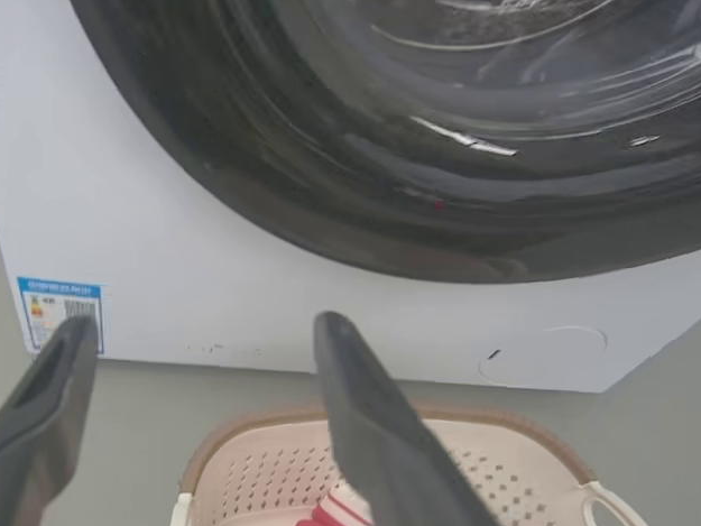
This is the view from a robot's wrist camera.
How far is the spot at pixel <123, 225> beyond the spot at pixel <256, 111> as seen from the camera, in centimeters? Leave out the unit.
8.1
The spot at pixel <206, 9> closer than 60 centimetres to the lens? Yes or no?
Yes.
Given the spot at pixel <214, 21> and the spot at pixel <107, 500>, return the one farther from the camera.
spot at pixel <107, 500>
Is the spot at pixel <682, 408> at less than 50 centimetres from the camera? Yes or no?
No.
